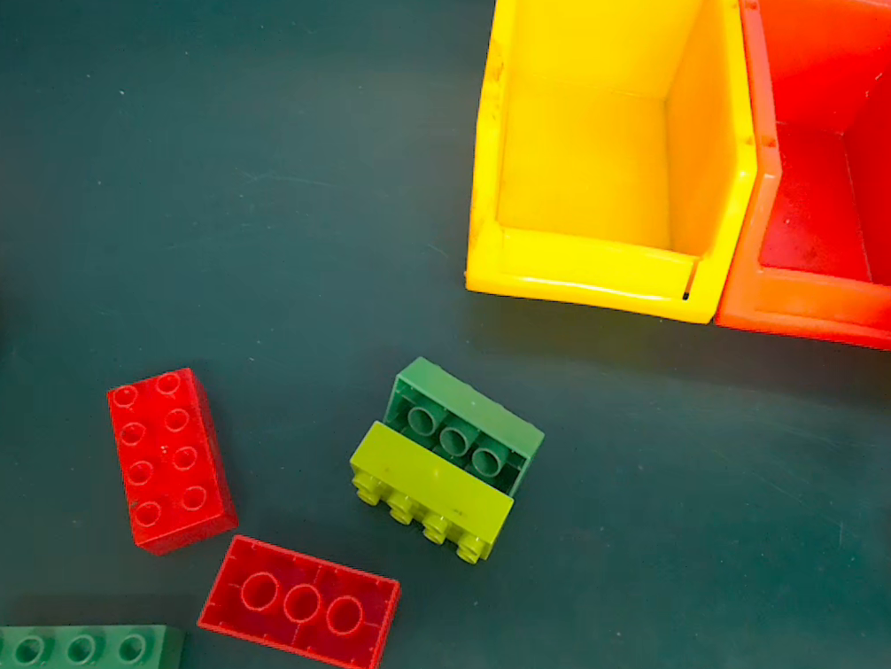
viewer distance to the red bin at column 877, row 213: 34 cm
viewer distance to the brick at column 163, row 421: 24 cm
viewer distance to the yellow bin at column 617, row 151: 35 cm
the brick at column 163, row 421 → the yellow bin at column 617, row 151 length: 27 cm
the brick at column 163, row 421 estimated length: 7 cm
